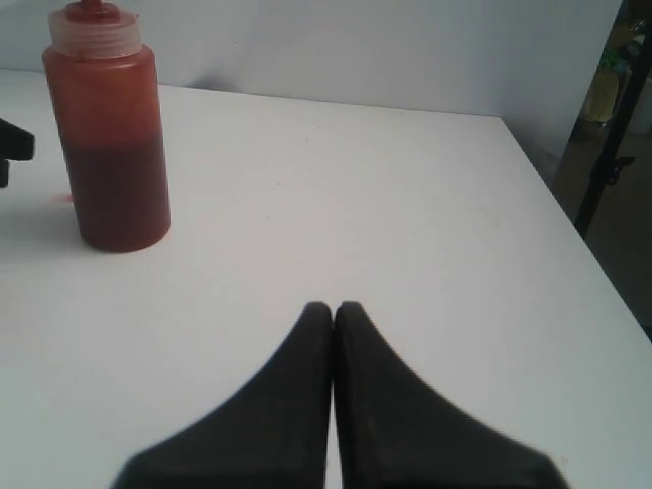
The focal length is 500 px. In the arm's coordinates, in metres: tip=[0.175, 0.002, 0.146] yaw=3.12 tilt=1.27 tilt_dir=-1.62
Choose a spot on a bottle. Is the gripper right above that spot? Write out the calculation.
Bottle: at (100, 71)
Spot straight below the gripper: below the picture
Offset right in the picture ~ -0.148 m
Offset up in the picture ~ 0.257 m
Picture right, in the arm's axes = (cos(yaw), sin(yaw)) = (cos(3.12), sin(3.12)) = (-1.000, 0.022)
Picture up, in the arm's axes = (-sin(yaw), cos(yaw)) = (-0.022, -1.000)
Move = offset right * picture right + offset up * picture up = -0.148 * (-1.000, 0.022) + 0.257 * (-0.022, -1.000) = (0.142, -0.260) m
Goal = tip + move = (0.175, 0.002) + (0.142, -0.260) = (0.317, -0.258) m
Length of the move = sqrt(0.142**2 + (-0.260)**2) = 0.296 m
Lined up (within 0.02 m)? 0.296 >= 0.02, so no
